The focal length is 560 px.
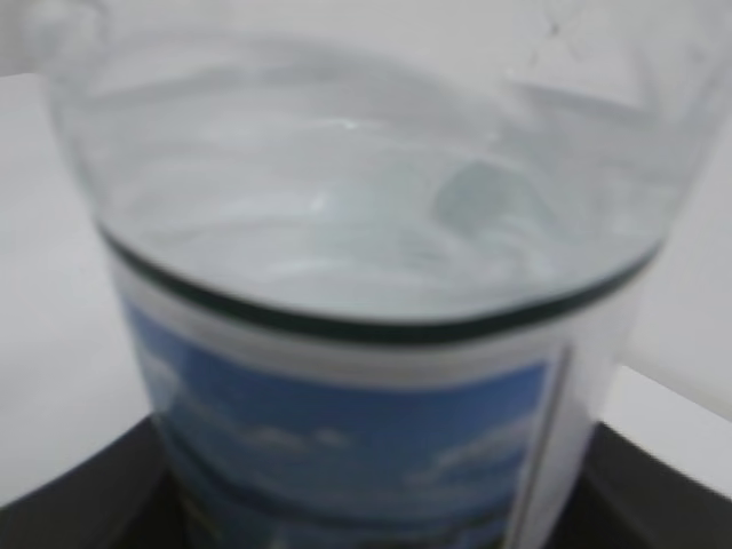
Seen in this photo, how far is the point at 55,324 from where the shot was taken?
411 mm

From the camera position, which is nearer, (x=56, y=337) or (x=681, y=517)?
(x=681, y=517)

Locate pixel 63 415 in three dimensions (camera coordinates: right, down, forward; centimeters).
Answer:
(-18.5, 9.9, 34.3)

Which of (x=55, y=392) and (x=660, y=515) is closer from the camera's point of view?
(x=660, y=515)

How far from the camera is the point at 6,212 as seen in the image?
53.0 centimetres

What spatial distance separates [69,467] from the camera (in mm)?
316

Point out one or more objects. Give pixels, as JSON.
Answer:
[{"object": "water", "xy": [367, 219]}]

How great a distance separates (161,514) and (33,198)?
22.84 inches

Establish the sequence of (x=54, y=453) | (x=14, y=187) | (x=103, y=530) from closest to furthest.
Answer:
(x=103, y=530) → (x=54, y=453) → (x=14, y=187)

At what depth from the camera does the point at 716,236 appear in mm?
371

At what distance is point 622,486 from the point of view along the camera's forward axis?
70 mm

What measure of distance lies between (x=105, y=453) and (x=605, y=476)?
0.222 ft

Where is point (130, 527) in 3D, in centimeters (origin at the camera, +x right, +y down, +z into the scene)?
(-2.6, 3.0, 6.2)

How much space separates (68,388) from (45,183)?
306 mm

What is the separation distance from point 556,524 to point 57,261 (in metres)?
0.490

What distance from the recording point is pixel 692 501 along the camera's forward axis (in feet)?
0.219

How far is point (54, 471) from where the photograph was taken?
314 mm

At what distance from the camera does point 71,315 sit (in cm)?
42.1
